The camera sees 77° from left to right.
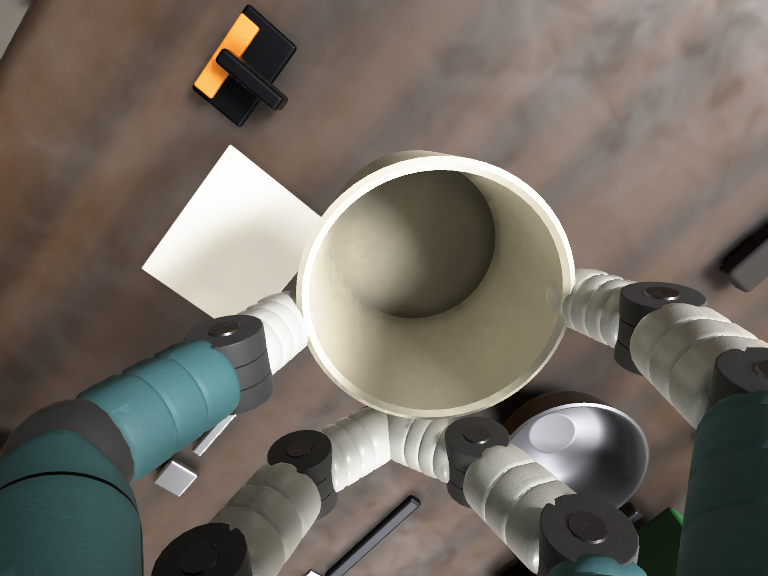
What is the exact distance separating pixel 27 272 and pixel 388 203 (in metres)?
0.23

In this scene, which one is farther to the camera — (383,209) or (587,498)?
(383,209)

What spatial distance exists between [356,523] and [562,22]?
340 mm

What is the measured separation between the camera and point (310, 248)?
11.2 cm

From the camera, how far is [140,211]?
0.27 m

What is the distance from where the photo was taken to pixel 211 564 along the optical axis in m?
0.09

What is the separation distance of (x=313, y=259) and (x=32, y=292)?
0.25m

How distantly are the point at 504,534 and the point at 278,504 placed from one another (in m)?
0.05

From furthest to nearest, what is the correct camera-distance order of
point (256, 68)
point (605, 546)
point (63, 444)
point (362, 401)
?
point (256, 68) → point (362, 401) → point (605, 546) → point (63, 444)

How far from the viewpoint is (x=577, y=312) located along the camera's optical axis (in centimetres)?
11.6

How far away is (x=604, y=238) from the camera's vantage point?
11.05 inches

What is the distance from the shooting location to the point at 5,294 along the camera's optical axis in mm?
284

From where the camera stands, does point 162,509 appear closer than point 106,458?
No

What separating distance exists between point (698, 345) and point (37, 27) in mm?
303

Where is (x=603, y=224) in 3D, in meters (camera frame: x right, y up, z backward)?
(0.126, 0.036, -0.278)

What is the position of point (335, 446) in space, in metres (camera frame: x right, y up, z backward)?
(-0.012, -0.040, -0.124)

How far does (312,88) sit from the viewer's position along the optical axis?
0.25 meters

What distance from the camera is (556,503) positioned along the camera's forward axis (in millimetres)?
98

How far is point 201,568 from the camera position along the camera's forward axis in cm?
9.0

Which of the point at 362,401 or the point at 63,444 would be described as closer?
the point at 63,444

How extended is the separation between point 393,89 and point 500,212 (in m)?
0.12

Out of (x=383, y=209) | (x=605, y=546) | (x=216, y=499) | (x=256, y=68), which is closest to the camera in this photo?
(x=605, y=546)

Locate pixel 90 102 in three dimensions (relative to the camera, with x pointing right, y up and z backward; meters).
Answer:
(-0.150, 0.095, -0.248)
